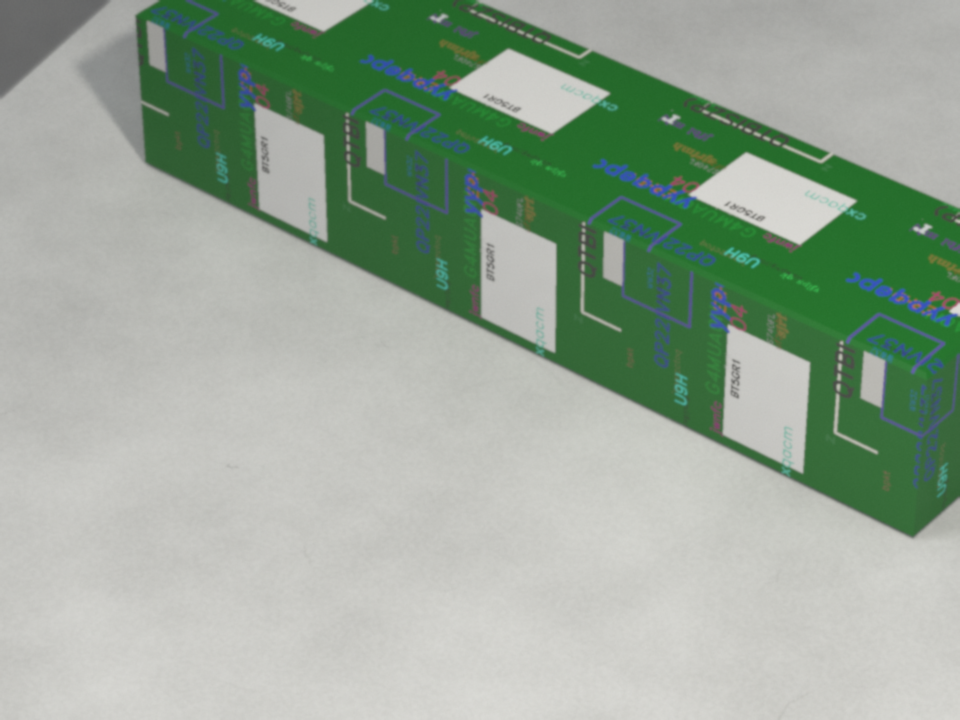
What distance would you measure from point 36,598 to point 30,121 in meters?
0.149

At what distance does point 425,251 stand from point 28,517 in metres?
0.095

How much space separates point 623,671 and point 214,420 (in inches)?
3.92

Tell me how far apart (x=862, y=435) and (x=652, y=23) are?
167mm

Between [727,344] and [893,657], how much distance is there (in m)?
0.067

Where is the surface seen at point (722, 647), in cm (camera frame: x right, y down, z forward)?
(4.1, 4.8, 62.2)

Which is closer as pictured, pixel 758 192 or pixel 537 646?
pixel 537 646

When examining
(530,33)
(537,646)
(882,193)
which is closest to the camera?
(537,646)

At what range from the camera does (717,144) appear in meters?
0.679

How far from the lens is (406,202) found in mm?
691

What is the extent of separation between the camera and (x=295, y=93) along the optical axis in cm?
69.7

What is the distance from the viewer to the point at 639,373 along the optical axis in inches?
26.40

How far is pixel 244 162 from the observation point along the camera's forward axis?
717 millimetres

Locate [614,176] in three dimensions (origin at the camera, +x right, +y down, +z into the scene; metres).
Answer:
(0.024, -0.033, 0.671)

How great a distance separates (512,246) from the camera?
2.221ft

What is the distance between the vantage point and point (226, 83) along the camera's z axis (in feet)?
2.326

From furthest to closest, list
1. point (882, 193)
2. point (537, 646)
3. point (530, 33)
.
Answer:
point (530, 33)
point (882, 193)
point (537, 646)

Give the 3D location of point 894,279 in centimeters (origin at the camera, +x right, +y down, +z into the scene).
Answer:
(7.2, -1.4, 64.5)

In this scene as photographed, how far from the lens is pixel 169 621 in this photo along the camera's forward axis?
628 mm

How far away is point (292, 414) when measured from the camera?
0.674 metres

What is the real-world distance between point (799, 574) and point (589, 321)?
67 millimetres

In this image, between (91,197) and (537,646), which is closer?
(537,646)

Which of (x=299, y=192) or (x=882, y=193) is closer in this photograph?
(x=882, y=193)
